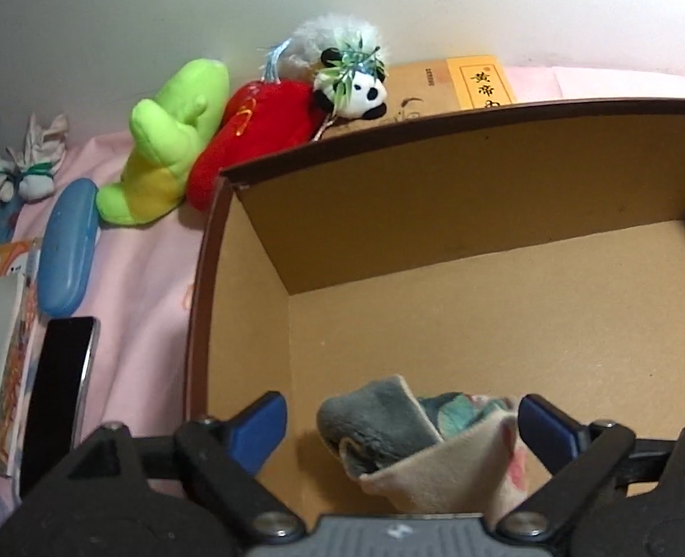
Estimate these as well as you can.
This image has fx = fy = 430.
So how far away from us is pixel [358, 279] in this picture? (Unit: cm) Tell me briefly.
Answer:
Close to 28.6 cm.
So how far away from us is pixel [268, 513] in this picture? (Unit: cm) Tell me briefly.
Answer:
Close to 6.3 cm.
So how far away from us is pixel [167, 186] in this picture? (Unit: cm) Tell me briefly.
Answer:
Close to 36.3 cm.
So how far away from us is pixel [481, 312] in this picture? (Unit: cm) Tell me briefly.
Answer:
Close to 25.5 cm.
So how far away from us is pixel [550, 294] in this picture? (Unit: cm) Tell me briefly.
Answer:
Close to 25.0 cm.
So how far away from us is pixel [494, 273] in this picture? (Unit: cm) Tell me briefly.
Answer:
Close to 26.8 cm.
